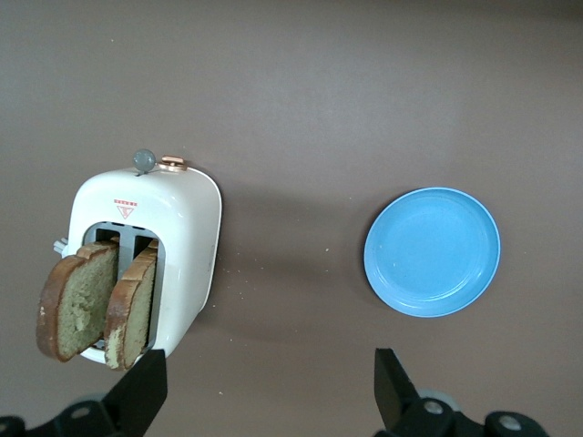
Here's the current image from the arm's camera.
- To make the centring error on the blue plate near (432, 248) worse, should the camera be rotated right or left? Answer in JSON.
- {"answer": "left"}
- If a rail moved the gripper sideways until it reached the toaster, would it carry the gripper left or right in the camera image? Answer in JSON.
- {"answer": "left"}
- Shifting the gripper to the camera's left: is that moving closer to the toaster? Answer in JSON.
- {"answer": "yes"}
